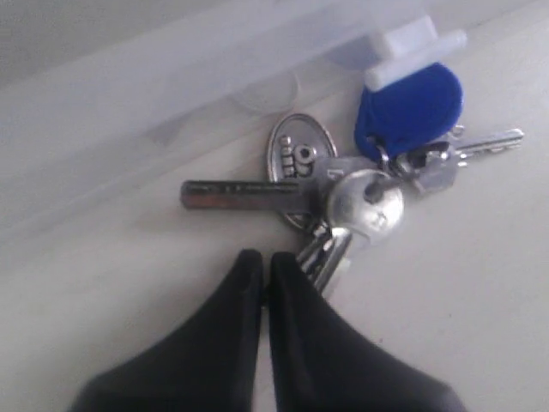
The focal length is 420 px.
Q: Estimate the real-world distance between the keys at pixel [360, 193] and point [105, 196]. (Unit: cm) No need to be exact. Answer in JSON.
A: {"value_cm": 7}
Q: What's the depth to the keys at pixel [360, 193] in cm? No need to be exact. Answer in JSON.
A: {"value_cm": 12}
Q: Estimate, in the real 3D scene, the distance from point [273, 89] to point [257, 155]. (Unit: cm) No need to be exact. Answer in JSON.
A: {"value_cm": 2}
Q: How far does point [273, 89] lie from the point of view of this shot in cm? No need to be exact. Answer in JSON.
A: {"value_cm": 14}
Q: the depth at point [105, 196] in cm? No need to be exact. Answer in JSON.
A: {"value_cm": 12}
Q: Estimate the camera's range to point [78, 324]. (Unit: cm) No need to be exact. Answer in JSON.
A: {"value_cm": 12}
Q: Checking: how far is point [153, 30] from my camera right now in cm? No need to be exact. Answer in JSON.
A: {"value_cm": 14}
